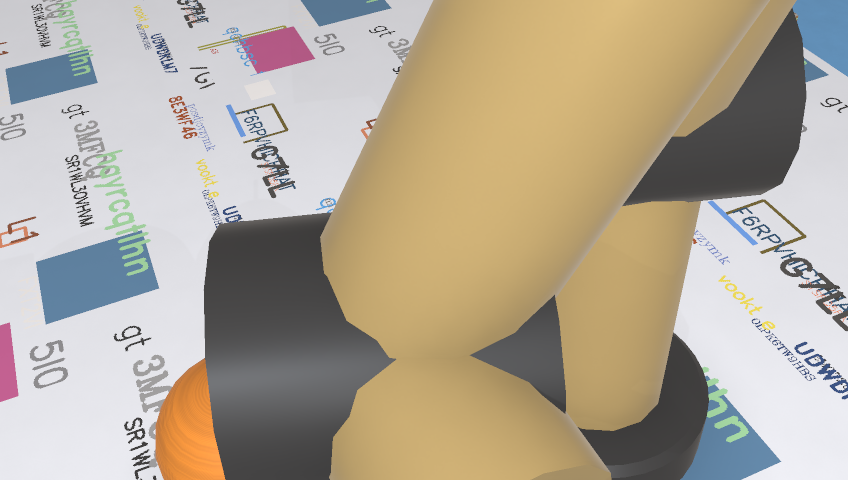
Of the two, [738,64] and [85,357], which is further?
[85,357]

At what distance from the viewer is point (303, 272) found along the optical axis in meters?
0.233

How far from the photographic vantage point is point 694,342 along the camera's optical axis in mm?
498

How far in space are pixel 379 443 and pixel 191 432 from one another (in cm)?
19.2

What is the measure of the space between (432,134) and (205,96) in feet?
1.781

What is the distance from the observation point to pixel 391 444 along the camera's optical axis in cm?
21.5

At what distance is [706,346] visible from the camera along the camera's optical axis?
1.625 feet

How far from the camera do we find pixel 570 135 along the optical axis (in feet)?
0.607

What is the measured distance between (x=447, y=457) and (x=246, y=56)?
595mm

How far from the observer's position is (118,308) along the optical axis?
0.538m

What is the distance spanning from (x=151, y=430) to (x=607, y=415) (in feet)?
0.777

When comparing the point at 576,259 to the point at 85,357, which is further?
the point at 85,357

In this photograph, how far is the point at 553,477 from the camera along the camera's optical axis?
8.16 inches

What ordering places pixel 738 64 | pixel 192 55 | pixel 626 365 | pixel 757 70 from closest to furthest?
1. pixel 738 64
2. pixel 757 70
3. pixel 626 365
4. pixel 192 55

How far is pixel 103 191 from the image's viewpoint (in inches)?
24.48

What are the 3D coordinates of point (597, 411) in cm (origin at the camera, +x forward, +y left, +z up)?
(40.8, -7.9, -7.8)

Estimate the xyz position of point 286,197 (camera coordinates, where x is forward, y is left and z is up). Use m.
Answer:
(0.607, 0.093, 0.029)

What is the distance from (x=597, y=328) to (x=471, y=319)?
0.165m

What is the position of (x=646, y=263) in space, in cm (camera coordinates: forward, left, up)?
(34.3, -8.5, -0.9)

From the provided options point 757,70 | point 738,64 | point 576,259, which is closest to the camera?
point 576,259

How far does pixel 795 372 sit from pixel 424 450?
335 mm

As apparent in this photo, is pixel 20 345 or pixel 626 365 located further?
pixel 20 345

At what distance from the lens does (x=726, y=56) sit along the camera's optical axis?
19.0 centimetres
